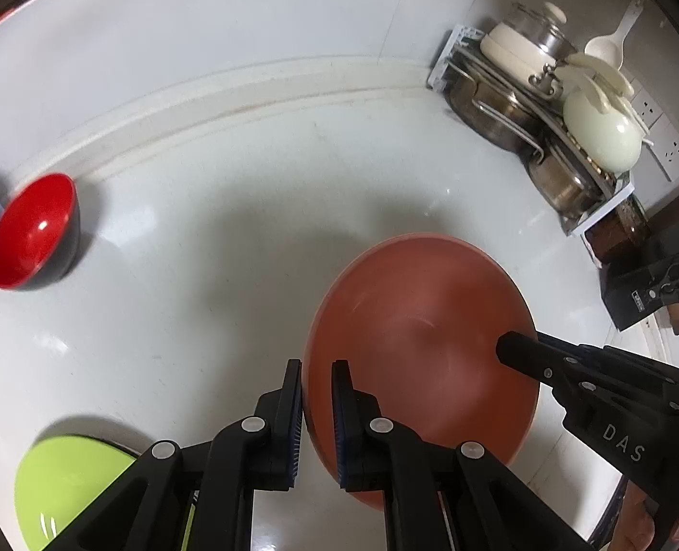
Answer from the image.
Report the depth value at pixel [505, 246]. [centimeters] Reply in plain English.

Looking through the camera, pixel [505, 246] is about 31.8 cm away.

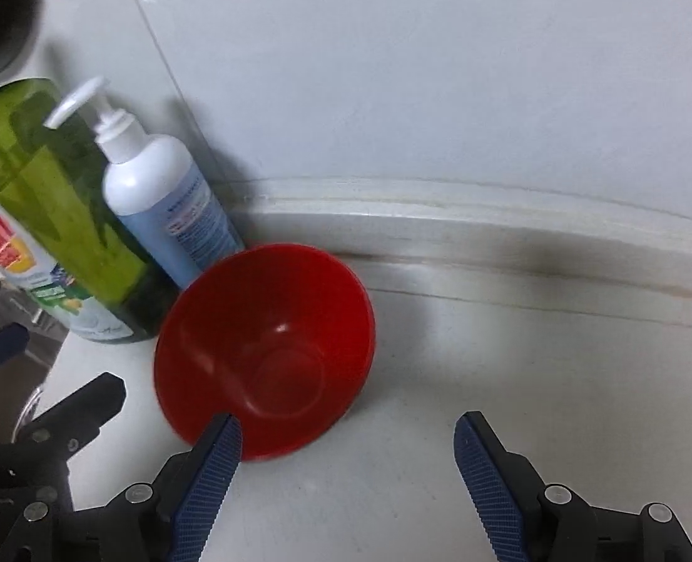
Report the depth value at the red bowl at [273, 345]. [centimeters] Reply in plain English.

Looking through the camera, the red bowl at [273, 345] is about 22.3 cm away.

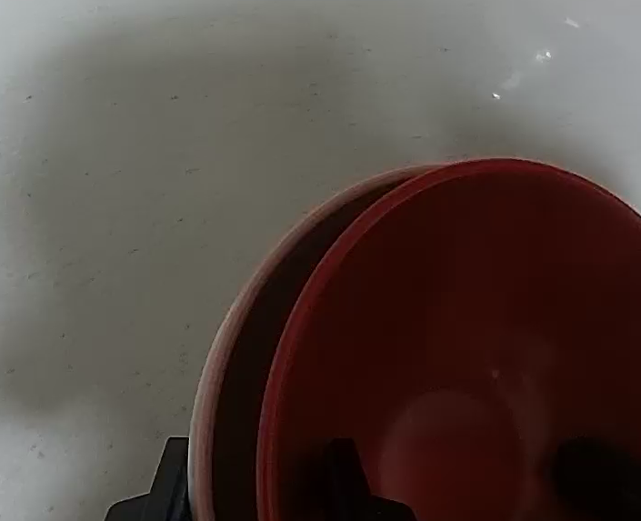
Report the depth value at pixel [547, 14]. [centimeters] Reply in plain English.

Looking through the camera, pixel [547, 14] is about 26.5 cm away.

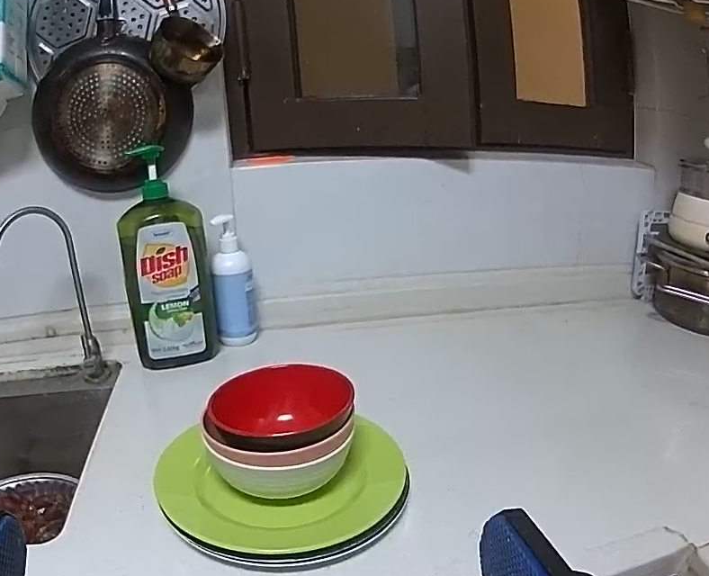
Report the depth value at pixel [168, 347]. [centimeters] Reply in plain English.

Looking through the camera, pixel [168, 347] is about 65.1 cm away.

